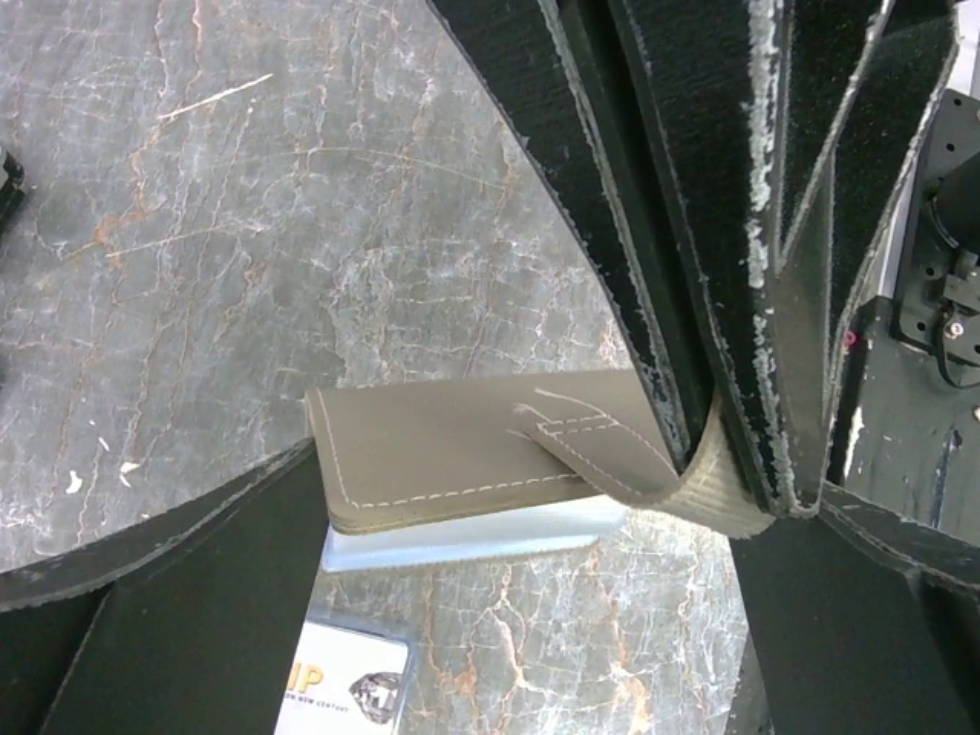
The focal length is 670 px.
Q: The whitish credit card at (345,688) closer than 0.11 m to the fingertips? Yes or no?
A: no
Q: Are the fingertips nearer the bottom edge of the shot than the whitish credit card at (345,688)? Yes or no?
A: no
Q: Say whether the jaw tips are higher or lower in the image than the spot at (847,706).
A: higher
